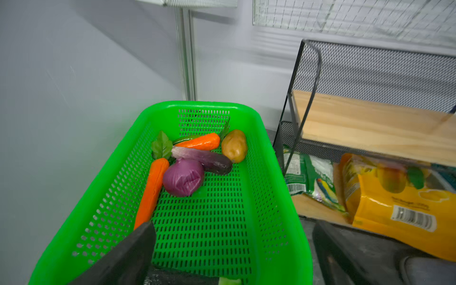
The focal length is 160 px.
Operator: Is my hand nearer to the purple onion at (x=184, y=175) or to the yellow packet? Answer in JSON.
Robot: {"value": "purple onion"}
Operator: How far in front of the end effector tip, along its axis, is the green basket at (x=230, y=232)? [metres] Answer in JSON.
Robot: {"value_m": 0.114}
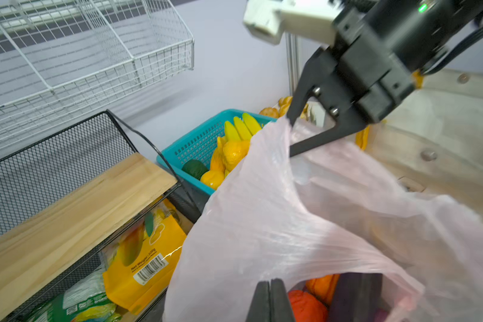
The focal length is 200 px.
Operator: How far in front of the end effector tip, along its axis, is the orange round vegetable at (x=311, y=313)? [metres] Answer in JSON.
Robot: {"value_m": 0.079}
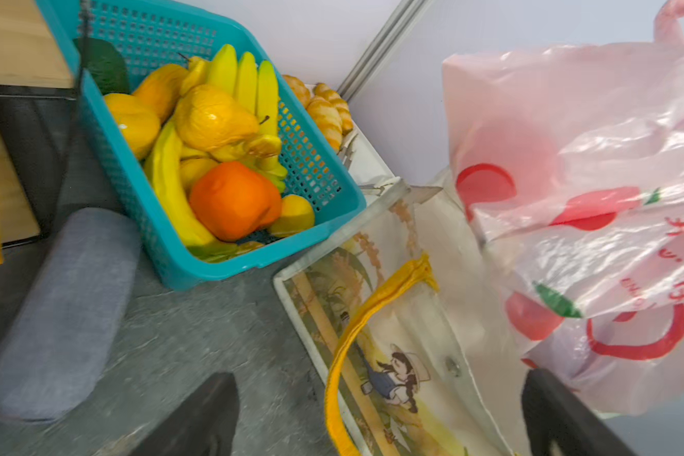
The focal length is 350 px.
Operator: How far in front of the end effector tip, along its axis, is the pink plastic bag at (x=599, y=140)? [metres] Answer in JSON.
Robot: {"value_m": 0.123}
